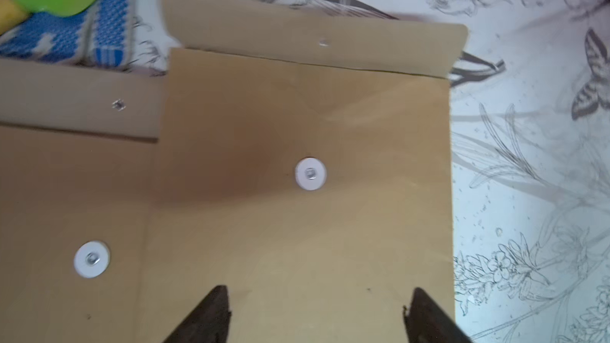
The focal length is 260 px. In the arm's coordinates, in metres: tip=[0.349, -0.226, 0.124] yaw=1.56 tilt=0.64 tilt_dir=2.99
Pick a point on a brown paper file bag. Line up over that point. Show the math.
Brown paper file bag: at (320, 259)
Where the gripper would land: (305, 248)
Error right in the image ≈ 0.012 m
Error up in the image ≈ -0.008 m
Image right, in the arm's axes = (cos(yaw), sin(yaw)) = (cos(1.56), sin(1.56)) = (0.011, 1.000)
Image up, in the arm's axes = (-sin(yaw), cos(yaw)) = (-1.000, 0.011)
Move = error right × image right + error up × image up = 0.012 × (0.011, 1.000) + (-0.008) × (-1.000, 0.011) = (0.008, 0.012) m
Goal = tip + move = (0.349, -0.226) + (0.008, 0.012) = (0.357, -0.214) m
Length of the move = √(0.008² + 0.012²) = 0.014 m
Lined up before the move (within 0.02 m)? 0.014 < 0.02, so yes
